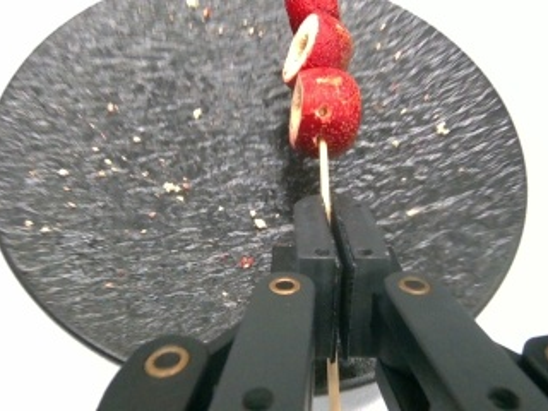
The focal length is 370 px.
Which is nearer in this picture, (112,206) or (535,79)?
(112,206)

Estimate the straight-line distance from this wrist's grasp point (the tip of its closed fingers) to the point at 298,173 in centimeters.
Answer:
4.6

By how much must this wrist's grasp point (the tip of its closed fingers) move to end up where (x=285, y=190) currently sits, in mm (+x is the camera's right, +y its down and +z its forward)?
(-10, -13, 36)

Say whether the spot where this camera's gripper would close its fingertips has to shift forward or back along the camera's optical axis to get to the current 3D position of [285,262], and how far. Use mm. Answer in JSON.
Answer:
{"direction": "back", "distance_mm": 26}

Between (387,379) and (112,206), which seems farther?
(112,206)

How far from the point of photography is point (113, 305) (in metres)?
0.112

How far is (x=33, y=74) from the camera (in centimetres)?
15.3

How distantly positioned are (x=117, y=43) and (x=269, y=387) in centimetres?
17.3

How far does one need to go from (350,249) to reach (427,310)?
0.87 inches

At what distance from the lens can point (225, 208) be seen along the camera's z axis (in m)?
0.143

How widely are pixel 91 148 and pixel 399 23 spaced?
6.38 inches

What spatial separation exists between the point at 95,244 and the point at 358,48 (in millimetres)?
154

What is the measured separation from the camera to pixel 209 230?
0.451ft

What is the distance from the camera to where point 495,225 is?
0.134 meters

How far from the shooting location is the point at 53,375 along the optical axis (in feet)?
0.396

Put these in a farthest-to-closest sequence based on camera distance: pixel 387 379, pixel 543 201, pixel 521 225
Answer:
pixel 543 201, pixel 521 225, pixel 387 379

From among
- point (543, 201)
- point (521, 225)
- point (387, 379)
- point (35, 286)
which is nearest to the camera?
point (387, 379)

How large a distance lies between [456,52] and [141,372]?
0.195m

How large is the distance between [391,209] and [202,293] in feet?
0.257

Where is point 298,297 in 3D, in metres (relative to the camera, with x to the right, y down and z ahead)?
(0.005, 0.017, 0.068)

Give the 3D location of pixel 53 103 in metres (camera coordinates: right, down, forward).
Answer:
(-0.087, -0.040, 0.150)

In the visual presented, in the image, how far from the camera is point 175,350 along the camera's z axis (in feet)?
0.194

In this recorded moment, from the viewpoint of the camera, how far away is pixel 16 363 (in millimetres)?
122

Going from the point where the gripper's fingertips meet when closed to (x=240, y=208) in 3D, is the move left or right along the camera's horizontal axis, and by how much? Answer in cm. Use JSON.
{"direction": "left", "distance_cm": 2.7}

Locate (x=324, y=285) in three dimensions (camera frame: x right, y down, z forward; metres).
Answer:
(0.011, 0.017, 0.079)

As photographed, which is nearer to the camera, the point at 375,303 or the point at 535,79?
the point at 375,303

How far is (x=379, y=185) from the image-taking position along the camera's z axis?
0.152 m
